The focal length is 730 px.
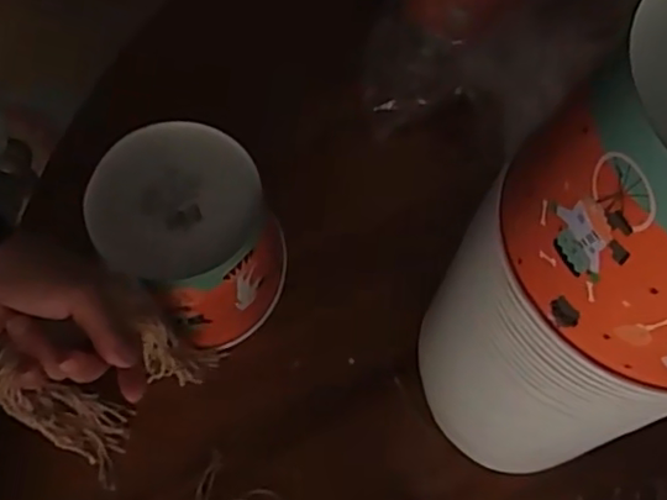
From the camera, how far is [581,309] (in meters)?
0.323

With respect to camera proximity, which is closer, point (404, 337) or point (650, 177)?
point (650, 177)

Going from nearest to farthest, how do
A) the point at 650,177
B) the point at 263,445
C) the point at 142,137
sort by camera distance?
1. the point at 650,177
2. the point at 142,137
3. the point at 263,445

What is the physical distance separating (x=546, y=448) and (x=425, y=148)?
0.297 meters

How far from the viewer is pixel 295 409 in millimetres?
617

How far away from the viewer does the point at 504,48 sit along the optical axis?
0.655 meters

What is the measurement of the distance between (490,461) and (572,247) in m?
0.339

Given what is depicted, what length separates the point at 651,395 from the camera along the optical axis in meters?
0.520

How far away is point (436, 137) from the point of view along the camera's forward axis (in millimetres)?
704

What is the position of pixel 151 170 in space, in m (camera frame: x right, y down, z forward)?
(-0.137, -0.060, 0.544)

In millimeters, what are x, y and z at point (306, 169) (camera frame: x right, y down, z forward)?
(-27, -81, 725)

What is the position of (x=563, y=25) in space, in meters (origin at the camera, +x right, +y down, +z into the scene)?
(0.202, -0.197, 0.624)

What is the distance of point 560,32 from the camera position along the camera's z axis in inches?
24.77

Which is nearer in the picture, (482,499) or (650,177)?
(650,177)

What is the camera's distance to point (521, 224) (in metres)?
0.342

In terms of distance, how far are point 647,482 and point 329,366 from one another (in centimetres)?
27.5

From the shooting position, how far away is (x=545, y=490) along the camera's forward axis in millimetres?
592

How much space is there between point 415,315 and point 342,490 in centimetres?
15.8

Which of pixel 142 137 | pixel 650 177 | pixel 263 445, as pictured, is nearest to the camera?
pixel 650 177

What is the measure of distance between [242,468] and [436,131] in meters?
0.356

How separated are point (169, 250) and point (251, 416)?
0.561 ft

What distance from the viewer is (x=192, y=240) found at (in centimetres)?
53.0

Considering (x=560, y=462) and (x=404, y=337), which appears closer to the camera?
(x=560, y=462)
